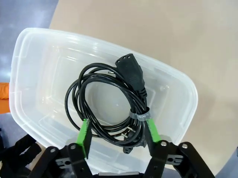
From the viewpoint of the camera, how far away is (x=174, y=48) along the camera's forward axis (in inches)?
9.80

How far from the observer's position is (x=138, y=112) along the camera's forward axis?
0.188 metres

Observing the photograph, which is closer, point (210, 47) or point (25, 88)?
point (210, 47)

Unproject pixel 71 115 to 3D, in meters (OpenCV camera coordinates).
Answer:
(-0.122, 0.061, 0.326)

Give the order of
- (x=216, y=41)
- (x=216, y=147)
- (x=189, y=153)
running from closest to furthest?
(x=189, y=153), (x=216, y=41), (x=216, y=147)

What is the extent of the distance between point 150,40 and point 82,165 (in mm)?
252

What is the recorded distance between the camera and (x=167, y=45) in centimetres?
25.1

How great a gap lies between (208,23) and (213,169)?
38.7 cm

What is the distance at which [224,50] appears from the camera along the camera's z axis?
0.221 meters

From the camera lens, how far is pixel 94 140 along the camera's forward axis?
293mm

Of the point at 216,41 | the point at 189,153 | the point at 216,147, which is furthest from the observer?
the point at 216,147

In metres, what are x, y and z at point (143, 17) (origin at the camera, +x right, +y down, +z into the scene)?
(0.051, -0.155, 0.250)

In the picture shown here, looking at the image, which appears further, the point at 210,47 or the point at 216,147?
the point at 216,147

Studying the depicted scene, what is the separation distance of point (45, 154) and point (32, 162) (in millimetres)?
1521

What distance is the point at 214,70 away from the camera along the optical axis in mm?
235

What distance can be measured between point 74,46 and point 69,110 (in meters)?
0.157

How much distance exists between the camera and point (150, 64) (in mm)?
164

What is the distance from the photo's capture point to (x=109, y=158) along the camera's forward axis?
25.0cm

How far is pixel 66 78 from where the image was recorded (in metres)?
0.314

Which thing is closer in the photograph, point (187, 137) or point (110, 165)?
point (110, 165)

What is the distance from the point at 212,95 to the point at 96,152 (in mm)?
275

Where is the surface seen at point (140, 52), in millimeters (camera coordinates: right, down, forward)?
(45, -80, 266)

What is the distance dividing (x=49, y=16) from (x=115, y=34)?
4.778 feet
